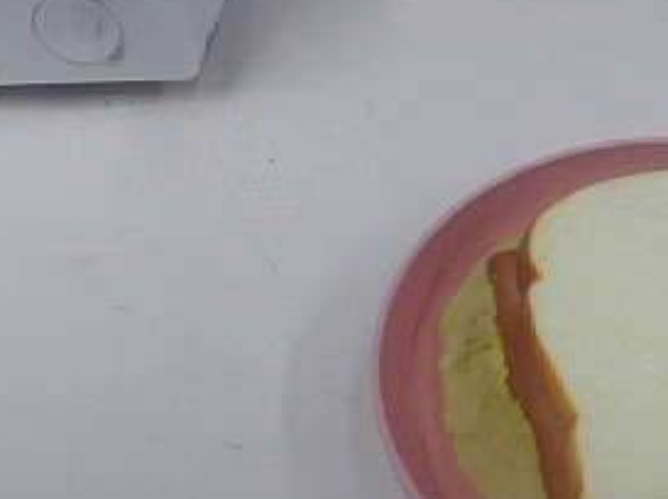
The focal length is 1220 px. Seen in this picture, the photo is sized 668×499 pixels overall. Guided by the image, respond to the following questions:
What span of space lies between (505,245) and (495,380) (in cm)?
6.3

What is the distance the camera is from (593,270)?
395 mm

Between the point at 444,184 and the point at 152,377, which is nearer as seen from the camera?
the point at 152,377

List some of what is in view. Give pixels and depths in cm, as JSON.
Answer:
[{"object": "pink plate", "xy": [414, 363], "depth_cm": 42.0}]

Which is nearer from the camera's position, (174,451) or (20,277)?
(174,451)

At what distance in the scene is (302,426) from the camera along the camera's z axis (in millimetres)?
430

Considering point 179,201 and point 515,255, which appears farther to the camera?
point 179,201

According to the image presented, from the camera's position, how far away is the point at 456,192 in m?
0.499

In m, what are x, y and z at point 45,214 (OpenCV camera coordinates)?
(-0.119, -0.014, 0.516)

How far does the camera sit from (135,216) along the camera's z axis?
509mm

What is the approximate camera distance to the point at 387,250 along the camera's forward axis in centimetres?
48.1

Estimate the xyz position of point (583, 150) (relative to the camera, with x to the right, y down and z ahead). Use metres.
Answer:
(0.095, -0.038, 0.459)

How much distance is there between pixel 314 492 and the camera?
411mm

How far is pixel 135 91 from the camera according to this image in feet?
1.845

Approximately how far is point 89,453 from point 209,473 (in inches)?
1.74

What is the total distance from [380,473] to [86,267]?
0.506 feet

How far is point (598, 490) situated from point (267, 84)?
0.280m

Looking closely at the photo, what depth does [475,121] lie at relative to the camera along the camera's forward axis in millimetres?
527
